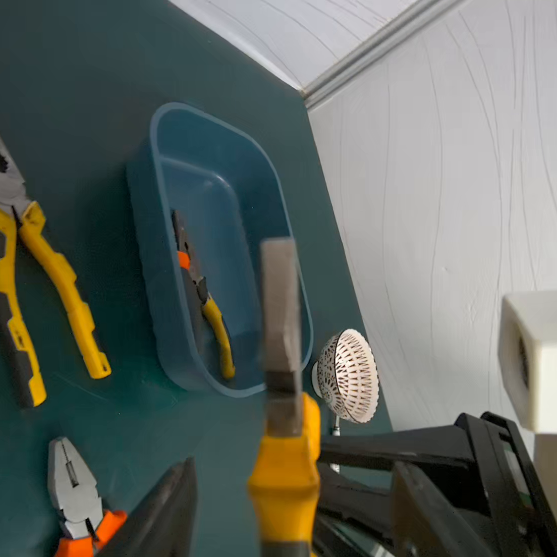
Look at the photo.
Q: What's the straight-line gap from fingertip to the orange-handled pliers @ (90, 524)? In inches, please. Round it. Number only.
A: 8
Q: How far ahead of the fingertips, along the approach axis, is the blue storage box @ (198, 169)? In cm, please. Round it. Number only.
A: 33
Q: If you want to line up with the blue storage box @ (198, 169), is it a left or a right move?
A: left
